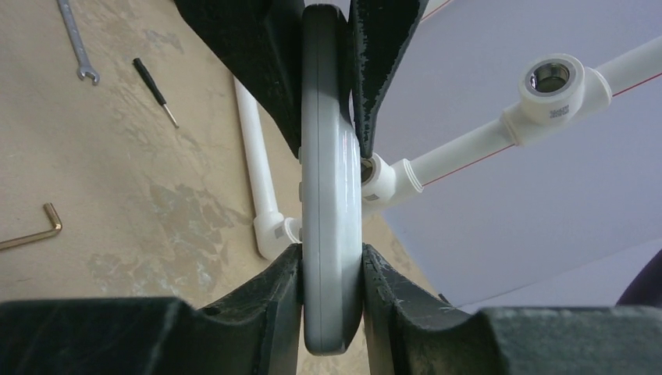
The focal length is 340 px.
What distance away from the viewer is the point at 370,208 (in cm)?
30.1

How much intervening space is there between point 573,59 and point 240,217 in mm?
321

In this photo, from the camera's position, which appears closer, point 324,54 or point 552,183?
point 324,54

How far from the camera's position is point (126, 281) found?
23.6 centimetres

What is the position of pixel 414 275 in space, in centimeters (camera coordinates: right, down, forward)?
(17.4, 18.6, 76.0)

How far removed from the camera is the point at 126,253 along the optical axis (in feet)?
0.808

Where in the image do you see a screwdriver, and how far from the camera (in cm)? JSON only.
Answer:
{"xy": [156, 90], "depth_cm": 34.6}

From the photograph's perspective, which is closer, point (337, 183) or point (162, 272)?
point (337, 183)

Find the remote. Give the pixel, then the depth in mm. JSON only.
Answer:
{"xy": [332, 195], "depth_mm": 116}

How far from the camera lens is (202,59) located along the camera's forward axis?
1.496 feet

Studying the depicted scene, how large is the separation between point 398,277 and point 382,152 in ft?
2.148

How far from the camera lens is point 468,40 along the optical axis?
623mm

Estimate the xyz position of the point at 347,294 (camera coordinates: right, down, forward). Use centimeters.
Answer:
(0.3, 3.4, 11.4)

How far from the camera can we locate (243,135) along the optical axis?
0.431 meters

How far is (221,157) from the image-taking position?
390 mm

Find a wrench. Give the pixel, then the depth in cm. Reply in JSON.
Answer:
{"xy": [76, 39], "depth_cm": 29.6}

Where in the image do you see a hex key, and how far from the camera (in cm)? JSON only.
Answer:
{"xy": [36, 236], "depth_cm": 20.3}

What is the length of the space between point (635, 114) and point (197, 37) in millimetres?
755

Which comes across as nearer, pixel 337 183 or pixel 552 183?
pixel 337 183

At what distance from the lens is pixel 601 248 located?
2.383ft

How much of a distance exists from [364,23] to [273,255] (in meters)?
0.293
